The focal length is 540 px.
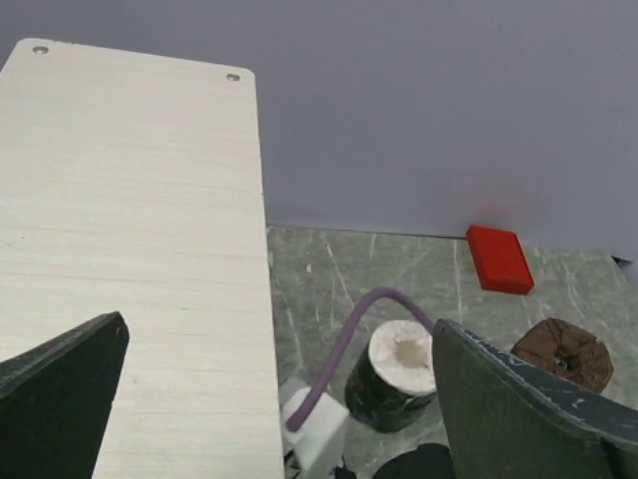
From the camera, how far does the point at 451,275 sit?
0.886 metres

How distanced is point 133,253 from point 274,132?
495 millimetres

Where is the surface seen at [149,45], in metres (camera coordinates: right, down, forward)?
(-0.208, -0.237, 0.658)

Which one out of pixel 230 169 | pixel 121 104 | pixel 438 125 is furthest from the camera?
pixel 438 125

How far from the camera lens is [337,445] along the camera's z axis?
1.085ft

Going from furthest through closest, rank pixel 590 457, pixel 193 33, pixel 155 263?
pixel 193 33, pixel 155 263, pixel 590 457

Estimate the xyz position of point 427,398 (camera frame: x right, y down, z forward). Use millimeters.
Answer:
(123, 180, 602)

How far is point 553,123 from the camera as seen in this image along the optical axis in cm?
81.3

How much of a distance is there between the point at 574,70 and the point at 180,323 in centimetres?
69.0

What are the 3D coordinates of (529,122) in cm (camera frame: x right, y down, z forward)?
(30.9, -17.2, 80.8)

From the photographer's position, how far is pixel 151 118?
0.410 metres

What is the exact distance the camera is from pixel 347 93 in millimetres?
745

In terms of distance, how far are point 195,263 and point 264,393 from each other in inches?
3.66

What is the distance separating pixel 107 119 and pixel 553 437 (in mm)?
390

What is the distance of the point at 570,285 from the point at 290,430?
2.572 feet

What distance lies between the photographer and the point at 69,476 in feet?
0.364

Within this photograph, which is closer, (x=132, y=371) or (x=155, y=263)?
(x=132, y=371)

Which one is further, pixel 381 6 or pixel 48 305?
pixel 381 6

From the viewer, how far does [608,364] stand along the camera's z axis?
0.658m

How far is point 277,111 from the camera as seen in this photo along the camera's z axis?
29.58 inches

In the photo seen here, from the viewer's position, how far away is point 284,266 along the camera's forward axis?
81.4 cm

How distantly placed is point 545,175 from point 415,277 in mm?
269

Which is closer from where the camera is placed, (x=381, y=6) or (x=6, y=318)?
(x=6, y=318)
